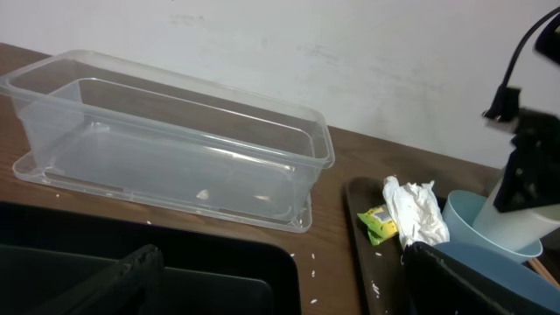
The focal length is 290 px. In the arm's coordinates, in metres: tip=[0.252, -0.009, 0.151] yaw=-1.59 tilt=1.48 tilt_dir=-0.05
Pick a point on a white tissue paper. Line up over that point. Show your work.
White tissue paper: pixel (411, 200)
Spot straight below the gripper: below the picture
Error right in the picture ≈ 0.208 m
Error up in the picture ≈ 0.221 m
Picture right, in the arm's axes = (cos(yaw), sin(yaw)) = (cos(-1.59), sin(-1.59)) = (-0.019, -1.000)
Picture up, in the arm's axes = (-sin(yaw), cos(yaw)) = (1.000, -0.019)
Move = error right × picture right + error up × picture up = 0.208 × (-0.019, -1.000) + 0.221 × (1.000, -0.019) = (0.217, -0.212) m
New position = tip + move = (0.252, -0.009) + (0.217, -0.212) = (0.469, -0.221) m
Distance to move = √(0.217² + (-0.212)²) = 0.303 m
Lined up already (within 0.02 m)? 0.303 ≥ 0.02, so no
